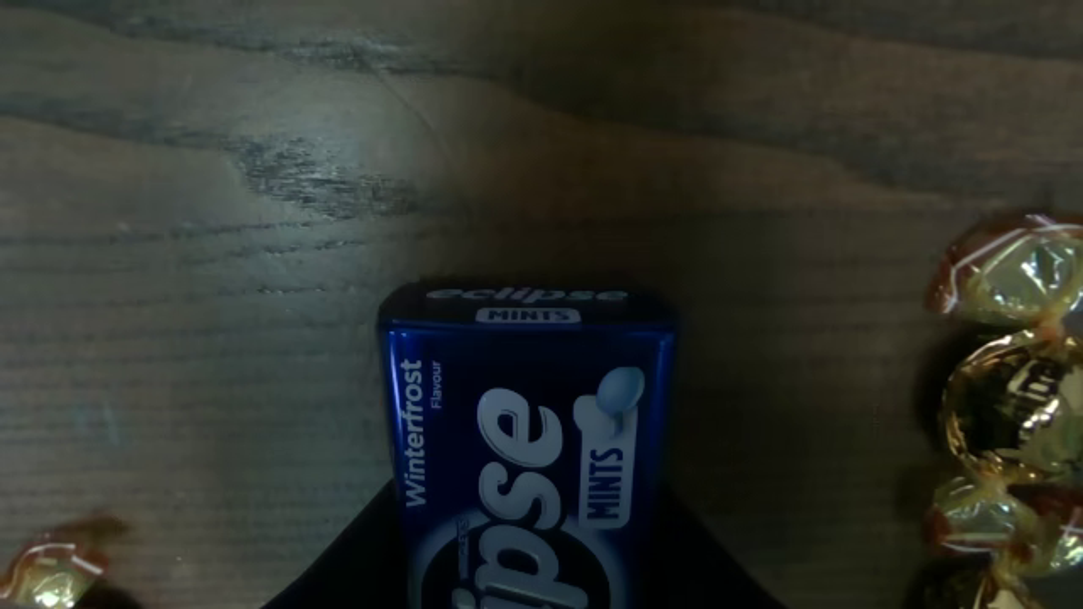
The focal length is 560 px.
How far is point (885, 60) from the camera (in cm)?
8.4
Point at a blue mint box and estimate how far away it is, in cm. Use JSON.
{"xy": [528, 449], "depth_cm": 7.2}
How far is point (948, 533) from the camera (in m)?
0.093
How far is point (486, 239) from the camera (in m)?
0.089
